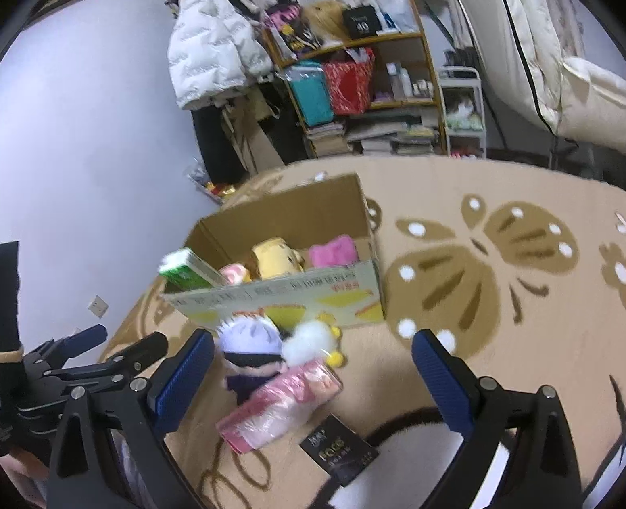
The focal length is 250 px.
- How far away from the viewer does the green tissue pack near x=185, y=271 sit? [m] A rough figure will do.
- 0.24 metres
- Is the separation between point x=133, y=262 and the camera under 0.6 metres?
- nope
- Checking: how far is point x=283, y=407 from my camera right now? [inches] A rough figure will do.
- 8 inches
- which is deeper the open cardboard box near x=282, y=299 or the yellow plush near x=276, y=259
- the yellow plush
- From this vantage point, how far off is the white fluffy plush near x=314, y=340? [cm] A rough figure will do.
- 23 centimetres
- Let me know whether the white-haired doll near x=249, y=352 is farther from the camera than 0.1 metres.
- yep
